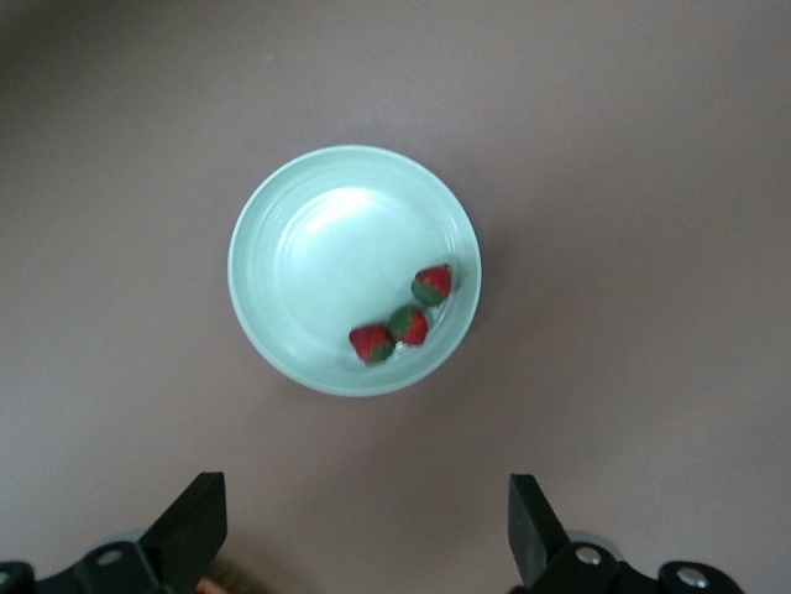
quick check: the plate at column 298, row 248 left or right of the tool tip Should be left.
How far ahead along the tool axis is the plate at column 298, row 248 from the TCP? 23.3 centimetres in the pointing direction.
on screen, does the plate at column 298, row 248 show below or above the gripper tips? The plate at column 298, row 248 appears above the gripper tips in the photo.
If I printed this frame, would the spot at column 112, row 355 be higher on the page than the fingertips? Yes.
